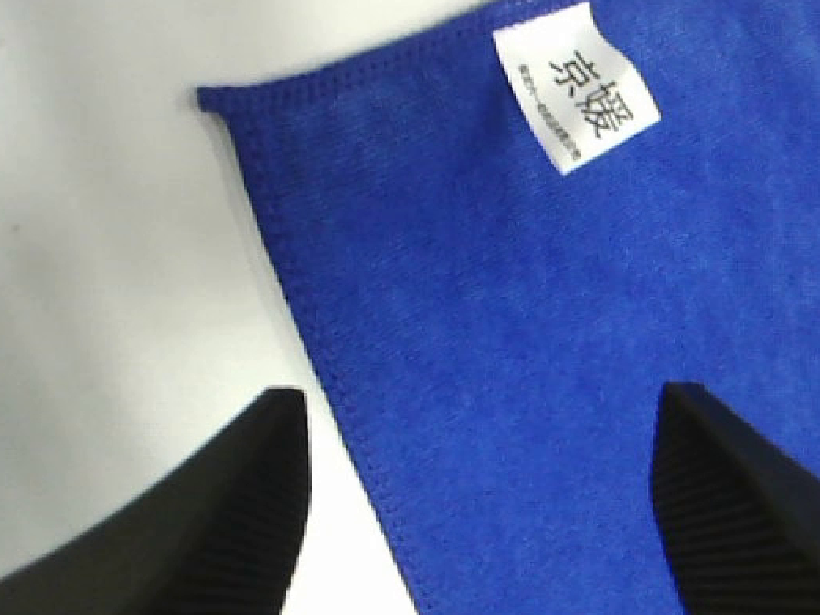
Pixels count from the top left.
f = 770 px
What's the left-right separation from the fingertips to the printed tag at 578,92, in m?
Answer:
right by 0.022 metres
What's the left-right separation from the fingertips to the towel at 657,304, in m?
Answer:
right by 0.048 metres
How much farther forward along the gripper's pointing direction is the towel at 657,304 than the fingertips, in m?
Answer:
0.082 metres
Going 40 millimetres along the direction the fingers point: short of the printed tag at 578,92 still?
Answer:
yes
